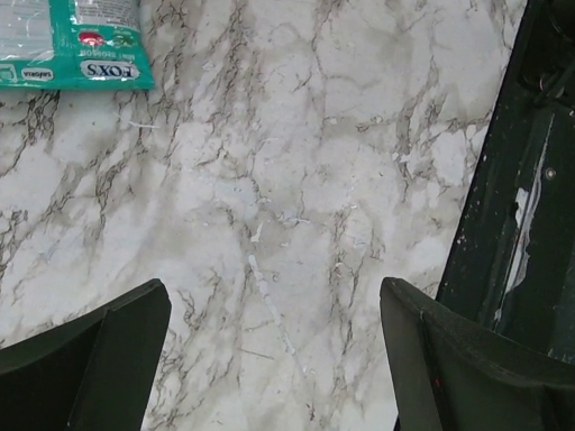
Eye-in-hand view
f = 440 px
camera depth of point (422, 342):
0.102 metres
est. distance point (374, 305) to point (208, 354):
0.150 metres
point (374, 305) range from camera:
0.391 metres
closer: point (208, 354) or point (349, 135):
point (208, 354)
point (281, 253) z-depth:
0.382 metres
point (517, 217) depth from viewpoint:
0.438 metres
